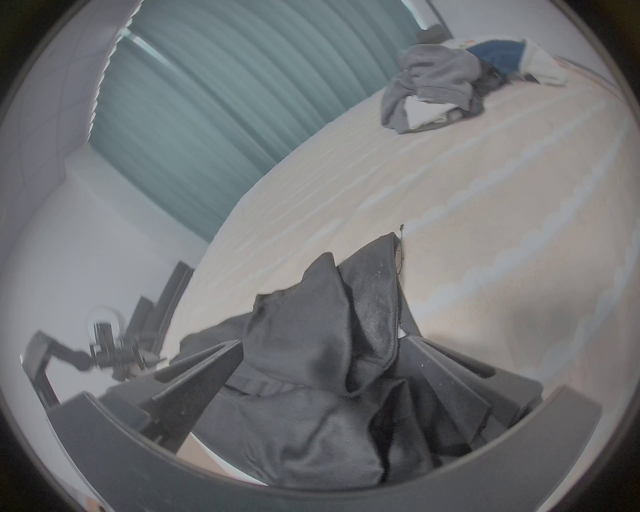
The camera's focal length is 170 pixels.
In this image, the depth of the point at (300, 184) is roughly 47.6 cm.
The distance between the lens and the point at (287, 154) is 142.2 cm.
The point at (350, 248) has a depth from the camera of 20.1 cm.
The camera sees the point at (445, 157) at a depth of 17.5 cm.
